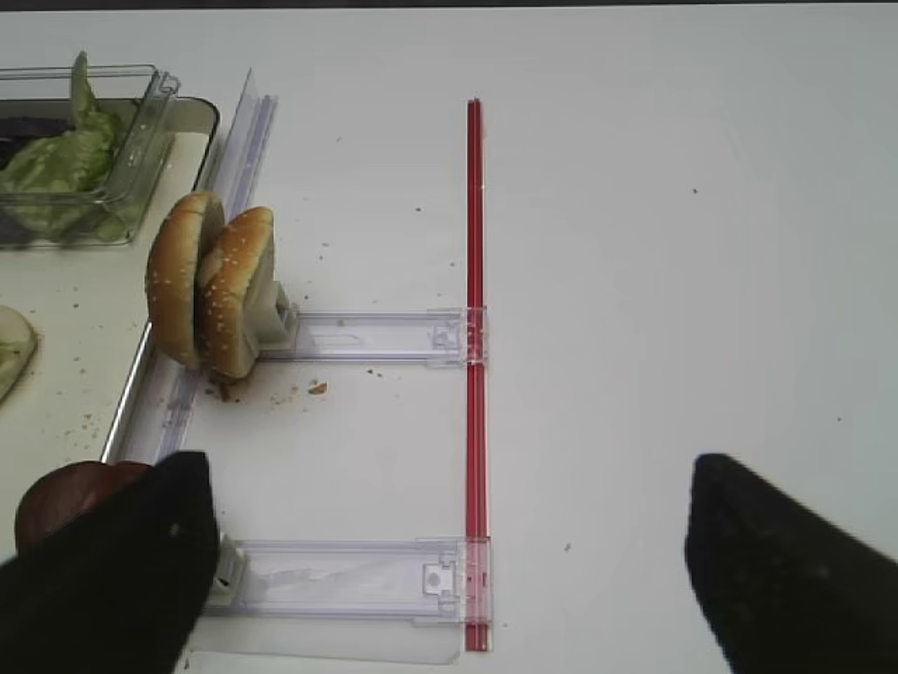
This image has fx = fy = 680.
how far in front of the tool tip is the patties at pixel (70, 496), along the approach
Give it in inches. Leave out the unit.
5.3

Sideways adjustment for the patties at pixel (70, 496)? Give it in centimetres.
left 15.4

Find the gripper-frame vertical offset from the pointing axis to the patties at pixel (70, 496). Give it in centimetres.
down 9.7

